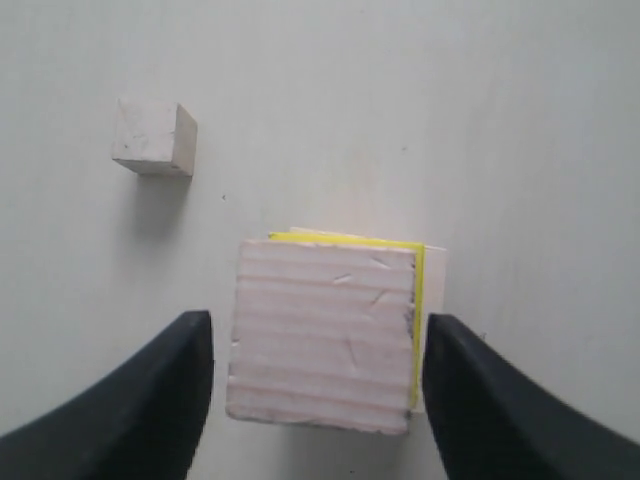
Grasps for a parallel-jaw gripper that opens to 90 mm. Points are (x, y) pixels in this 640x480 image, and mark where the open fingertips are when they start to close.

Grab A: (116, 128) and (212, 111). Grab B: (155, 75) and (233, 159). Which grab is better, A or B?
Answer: A

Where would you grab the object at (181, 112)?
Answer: [[112, 131], [217, 143]]

